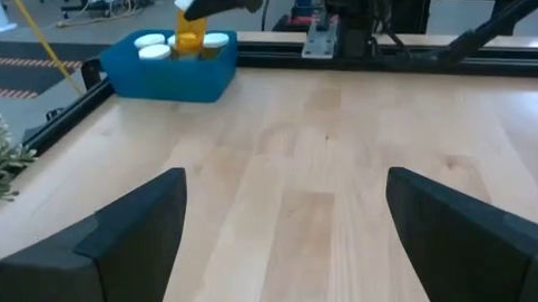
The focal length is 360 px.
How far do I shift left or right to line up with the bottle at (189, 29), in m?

Left 0.101 m.

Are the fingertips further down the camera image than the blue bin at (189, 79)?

Yes.

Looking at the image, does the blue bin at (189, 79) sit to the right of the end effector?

No.

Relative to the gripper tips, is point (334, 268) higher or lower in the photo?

Lower.

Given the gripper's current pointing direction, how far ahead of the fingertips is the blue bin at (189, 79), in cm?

Roughly 39.3 cm.

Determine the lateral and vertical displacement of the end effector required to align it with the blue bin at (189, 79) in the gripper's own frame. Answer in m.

Left 0.103 m, down 0.060 m.

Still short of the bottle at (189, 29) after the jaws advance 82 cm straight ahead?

No.

